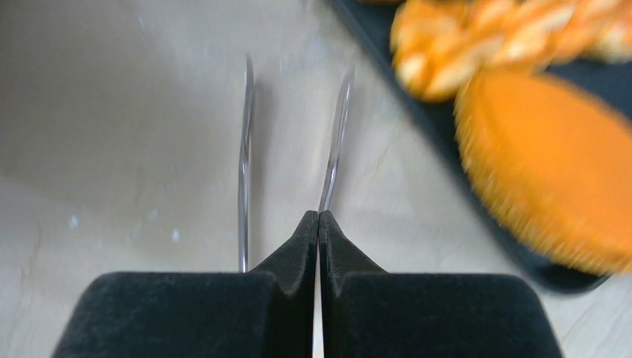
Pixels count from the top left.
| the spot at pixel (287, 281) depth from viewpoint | 72mm |
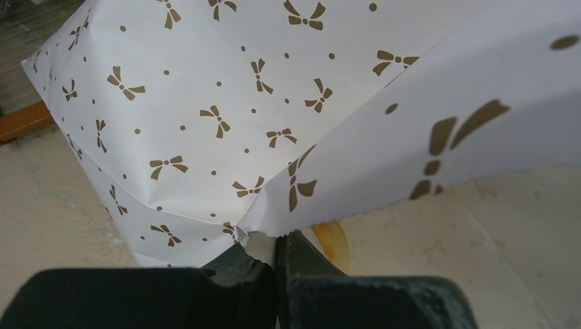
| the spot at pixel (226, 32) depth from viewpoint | 158mm |
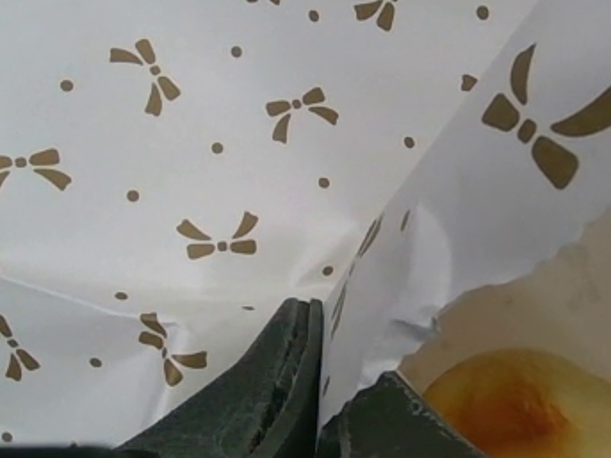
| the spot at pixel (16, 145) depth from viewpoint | 191mm |
